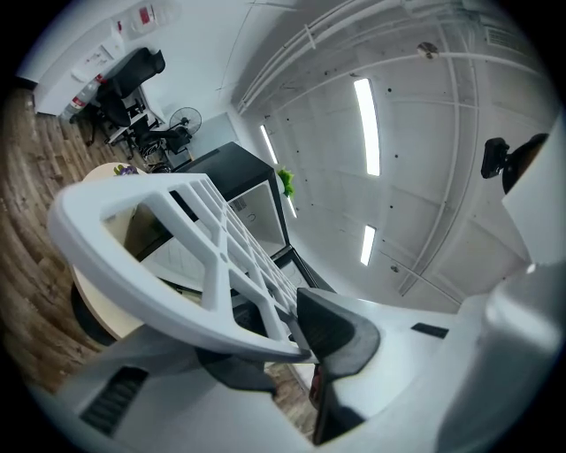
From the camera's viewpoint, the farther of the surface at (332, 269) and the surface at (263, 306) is the surface at (332, 269).
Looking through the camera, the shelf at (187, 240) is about 5.5 centimetres away.
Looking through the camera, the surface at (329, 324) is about 6.6 centimetres away.
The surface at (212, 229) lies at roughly 8.5 centimetres from the camera.
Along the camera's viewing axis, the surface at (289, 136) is 363.5 centimetres out.
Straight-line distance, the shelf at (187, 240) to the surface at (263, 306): 5.8 centimetres.
